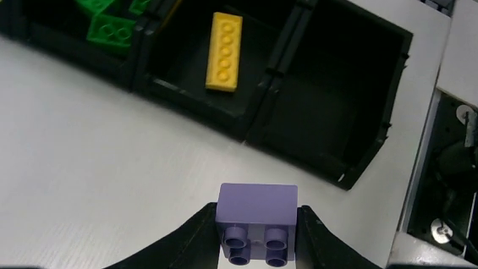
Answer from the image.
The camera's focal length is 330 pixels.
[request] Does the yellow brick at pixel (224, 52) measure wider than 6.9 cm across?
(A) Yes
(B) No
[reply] B
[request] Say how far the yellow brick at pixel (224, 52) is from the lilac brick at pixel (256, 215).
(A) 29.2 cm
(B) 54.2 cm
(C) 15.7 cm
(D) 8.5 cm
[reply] A
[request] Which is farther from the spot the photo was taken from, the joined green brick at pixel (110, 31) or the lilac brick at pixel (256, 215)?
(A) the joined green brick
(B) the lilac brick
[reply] A
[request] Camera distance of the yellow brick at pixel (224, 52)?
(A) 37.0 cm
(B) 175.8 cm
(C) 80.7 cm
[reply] A
